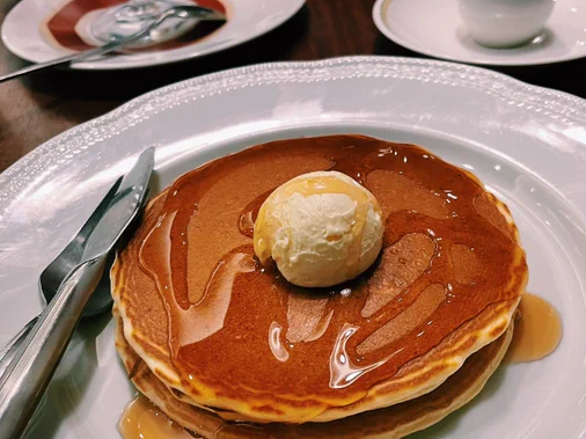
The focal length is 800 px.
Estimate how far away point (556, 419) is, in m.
0.233
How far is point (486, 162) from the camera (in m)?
0.308
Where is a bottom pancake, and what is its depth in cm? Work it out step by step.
Position in the image: (328, 431)
Endpoints: (154, 403), (477, 393)
Size in pixels = √((477 - 154)² + (403 - 393)²) = 323 px
Physical size ≈ 9.6 cm
Depth = focal length · physical size / size in pixels = 800 · 9.6 / 323 = 23.8 cm
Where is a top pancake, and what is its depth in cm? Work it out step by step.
Position in the image: (331, 327)
Endpoints: (116, 306), (526, 264)
Size in pixels = √((526 - 116)² + (306 - 264)²) = 412 px
Physical size ≈ 12.9 cm
Depth = focal length · physical size / size in pixels = 800 · 12.9 / 412 = 25.0 cm
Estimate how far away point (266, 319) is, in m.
0.245
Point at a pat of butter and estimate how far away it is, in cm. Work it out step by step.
Position in the image: (320, 229)
Endpoints: (254, 236), (381, 222)
Size in pixels = √((381 - 254)² + (236 - 222)²) = 128 px
Physical size ≈ 4.0 cm
Depth = focal length · physical size / size in pixels = 800 · 4.0 / 128 = 25.0 cm
